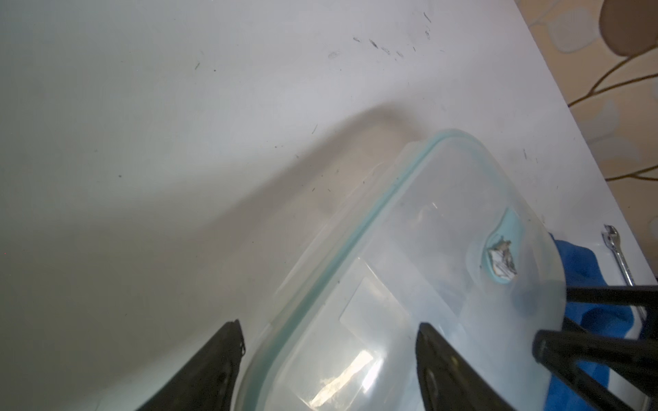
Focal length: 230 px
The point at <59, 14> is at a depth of 13 centimeters.
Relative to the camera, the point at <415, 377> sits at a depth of 17 centimeters.
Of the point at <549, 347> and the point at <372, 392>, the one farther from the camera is the point at <372, 392>.
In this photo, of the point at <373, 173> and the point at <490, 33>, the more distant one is the point at <490, 33>.
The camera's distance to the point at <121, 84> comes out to 13 centimeters.
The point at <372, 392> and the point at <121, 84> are 24 centimeters apart.
